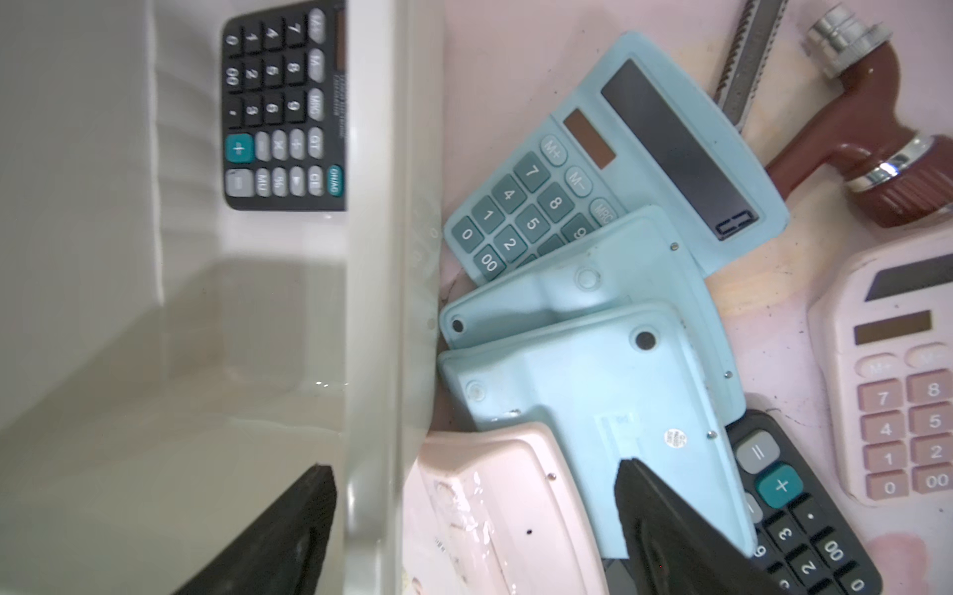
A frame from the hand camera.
| jaw tip to the calculator at (283, 108) distance | 23.1 cm |
